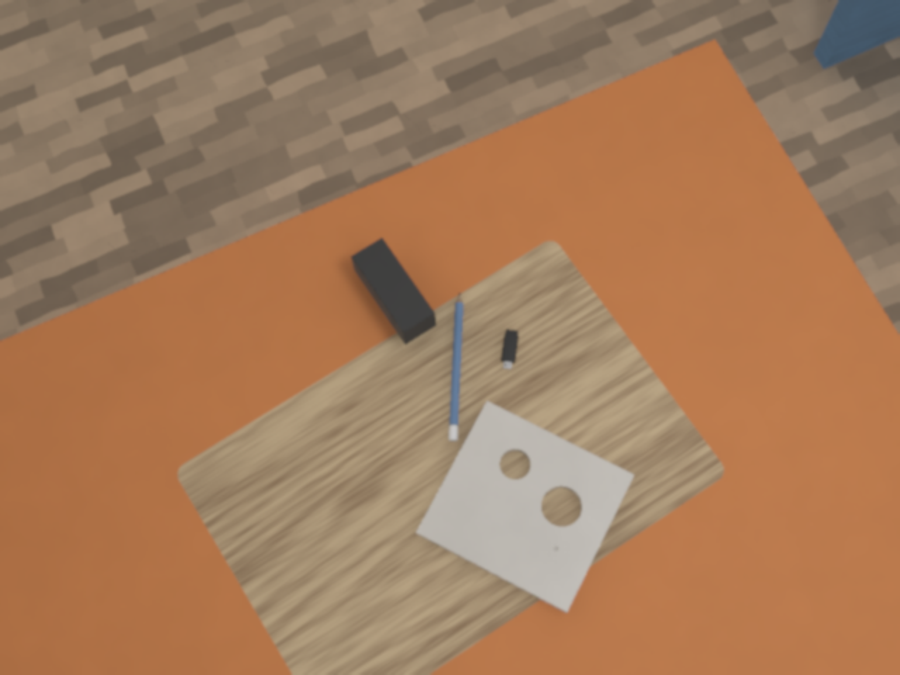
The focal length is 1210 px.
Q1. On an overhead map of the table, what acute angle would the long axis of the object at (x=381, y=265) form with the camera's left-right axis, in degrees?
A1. 57°.

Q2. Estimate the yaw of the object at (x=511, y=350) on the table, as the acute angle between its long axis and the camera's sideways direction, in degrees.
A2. 82°.

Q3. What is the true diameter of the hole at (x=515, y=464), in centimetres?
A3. 2.9 centimetres.

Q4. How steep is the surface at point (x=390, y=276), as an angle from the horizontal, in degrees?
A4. 0°.

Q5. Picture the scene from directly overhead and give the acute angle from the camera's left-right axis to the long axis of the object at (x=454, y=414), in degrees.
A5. 87°.

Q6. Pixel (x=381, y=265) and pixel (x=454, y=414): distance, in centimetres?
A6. 15.7 centimetres.

